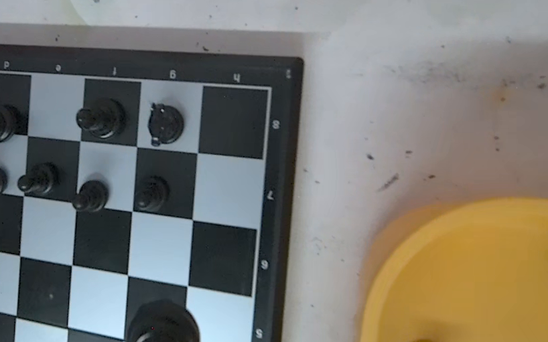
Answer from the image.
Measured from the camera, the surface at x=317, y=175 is 244 mm away.
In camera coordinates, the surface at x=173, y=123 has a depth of 216 mm.
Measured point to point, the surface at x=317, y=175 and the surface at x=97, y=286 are 126 mm apart.
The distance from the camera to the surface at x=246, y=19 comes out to 236 mm.
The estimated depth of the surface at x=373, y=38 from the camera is 239 mm.
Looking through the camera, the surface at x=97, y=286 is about 230 mm away.
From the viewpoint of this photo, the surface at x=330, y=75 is 240 mm away.
